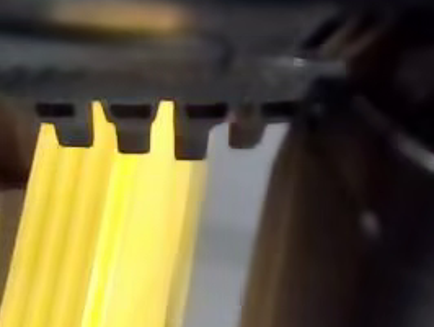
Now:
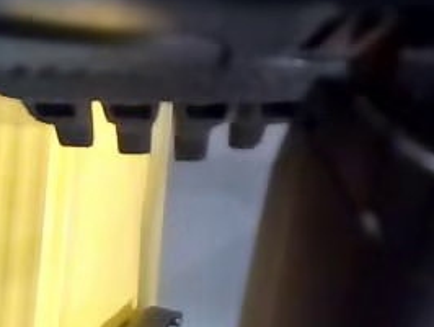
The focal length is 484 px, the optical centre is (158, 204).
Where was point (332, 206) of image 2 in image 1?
on the gripper
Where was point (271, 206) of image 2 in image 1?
on the gripper
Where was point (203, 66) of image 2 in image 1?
on the gripper
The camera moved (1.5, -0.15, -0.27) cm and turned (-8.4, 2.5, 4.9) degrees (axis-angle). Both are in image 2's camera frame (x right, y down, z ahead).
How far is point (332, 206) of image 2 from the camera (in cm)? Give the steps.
In image 1: it moves with the camera, so can't triangulate
Depth ~ 5.3 cm
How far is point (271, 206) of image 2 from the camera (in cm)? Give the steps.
In image 1: it moves with the camera, so can't triangulate
Depth ~ 6.4 cm
